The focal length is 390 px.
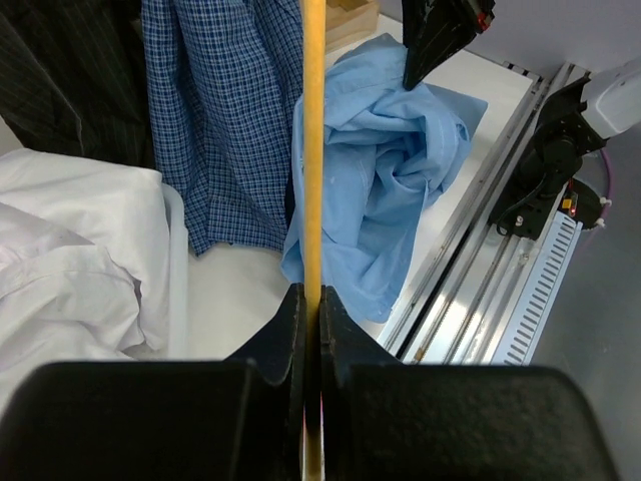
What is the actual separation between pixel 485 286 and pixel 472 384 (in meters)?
0.510

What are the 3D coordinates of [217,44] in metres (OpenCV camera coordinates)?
(-0.093, -0.178, 0.346)

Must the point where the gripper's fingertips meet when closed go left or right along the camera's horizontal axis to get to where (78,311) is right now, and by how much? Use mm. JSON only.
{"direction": "left", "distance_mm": 193}

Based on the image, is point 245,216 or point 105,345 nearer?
point 105,345

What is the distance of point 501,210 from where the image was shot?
1.793 ft

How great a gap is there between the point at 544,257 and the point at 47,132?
2.052 ft

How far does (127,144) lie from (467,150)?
40.3 cm

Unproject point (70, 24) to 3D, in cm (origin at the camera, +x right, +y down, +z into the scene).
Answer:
(-26.1, -22.8, 40.0)

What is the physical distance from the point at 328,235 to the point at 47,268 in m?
0.266

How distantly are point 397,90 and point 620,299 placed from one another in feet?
1.302

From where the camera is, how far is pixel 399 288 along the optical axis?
1.432 ft

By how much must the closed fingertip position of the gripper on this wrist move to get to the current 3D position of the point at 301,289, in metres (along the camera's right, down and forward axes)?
(-0.005, -0.004, -0.017)

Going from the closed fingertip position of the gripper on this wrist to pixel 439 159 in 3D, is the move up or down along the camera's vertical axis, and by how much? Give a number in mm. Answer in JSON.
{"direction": "up", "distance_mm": 105}

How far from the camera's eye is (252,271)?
49.7cm

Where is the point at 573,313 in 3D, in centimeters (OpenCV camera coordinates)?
(31.8, 8.7, 48.9)

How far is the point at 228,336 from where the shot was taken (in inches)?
18.00

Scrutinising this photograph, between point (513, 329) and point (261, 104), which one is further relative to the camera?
point (513, 329)

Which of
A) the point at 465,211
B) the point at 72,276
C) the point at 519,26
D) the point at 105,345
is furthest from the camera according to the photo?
the point at 519,26

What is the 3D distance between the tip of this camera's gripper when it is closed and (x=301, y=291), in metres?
0.020

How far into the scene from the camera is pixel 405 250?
43.6 centimetres

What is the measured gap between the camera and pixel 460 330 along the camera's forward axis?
0.473m

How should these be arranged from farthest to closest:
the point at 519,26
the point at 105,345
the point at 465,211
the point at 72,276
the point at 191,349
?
the point at 519,26
the point at 465,211
the point at 191,349
the point at 105,345
the point at 72,276

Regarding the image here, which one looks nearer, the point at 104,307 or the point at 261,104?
the point at 104,307

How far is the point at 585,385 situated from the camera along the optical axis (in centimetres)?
44.9

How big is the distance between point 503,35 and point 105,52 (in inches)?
27.64

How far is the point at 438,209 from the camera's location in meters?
0.554

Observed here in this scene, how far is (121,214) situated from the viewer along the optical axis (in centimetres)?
34.3
